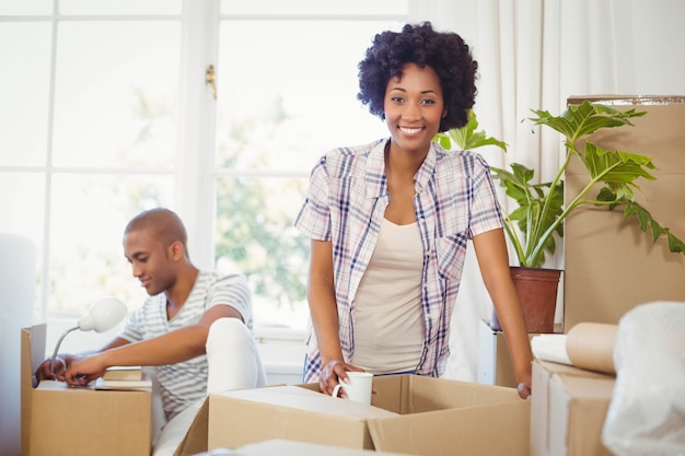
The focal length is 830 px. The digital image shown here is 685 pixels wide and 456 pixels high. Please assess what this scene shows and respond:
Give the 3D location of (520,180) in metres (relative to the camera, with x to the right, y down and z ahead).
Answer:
(0.52, -0.14, 2.42)

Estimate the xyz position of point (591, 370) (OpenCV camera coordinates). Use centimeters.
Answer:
(26, 15, 87)

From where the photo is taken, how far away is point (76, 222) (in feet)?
9.81

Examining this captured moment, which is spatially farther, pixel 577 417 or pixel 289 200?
pixel 289 200

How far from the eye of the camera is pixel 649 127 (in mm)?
2059

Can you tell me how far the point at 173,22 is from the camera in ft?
9.73

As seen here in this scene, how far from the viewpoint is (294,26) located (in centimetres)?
296

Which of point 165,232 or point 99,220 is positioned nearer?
point 165,232

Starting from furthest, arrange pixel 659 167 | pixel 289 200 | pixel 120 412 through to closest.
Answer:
pixel 289 200 > pixel 659 167 > pixel 120 412

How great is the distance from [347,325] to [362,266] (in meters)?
0.13

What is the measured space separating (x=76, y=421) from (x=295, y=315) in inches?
55.2

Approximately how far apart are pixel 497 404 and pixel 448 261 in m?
0.68

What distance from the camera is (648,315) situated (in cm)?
73

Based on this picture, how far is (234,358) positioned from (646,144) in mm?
1142

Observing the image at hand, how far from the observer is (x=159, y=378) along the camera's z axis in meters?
2.04

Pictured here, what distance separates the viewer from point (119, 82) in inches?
119

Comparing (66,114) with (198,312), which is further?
(66,114)

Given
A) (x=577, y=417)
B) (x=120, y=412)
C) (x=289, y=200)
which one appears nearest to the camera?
(x=577, y=417)

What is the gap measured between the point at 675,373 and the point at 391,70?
110cm

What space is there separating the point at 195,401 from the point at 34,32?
174cm

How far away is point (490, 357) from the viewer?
86.4 inches

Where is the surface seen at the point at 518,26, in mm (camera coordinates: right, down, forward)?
(560, -642, 2639)

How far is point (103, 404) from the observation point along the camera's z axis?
1565 mm
